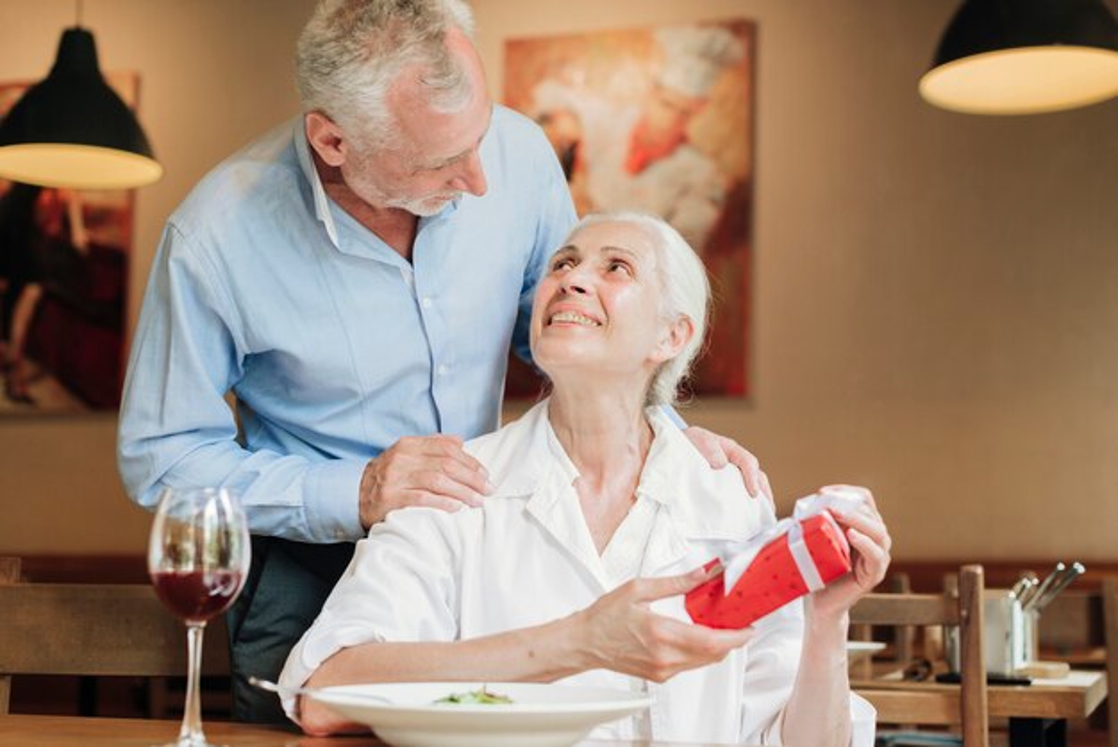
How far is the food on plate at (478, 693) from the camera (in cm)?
147.9
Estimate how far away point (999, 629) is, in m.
3.45
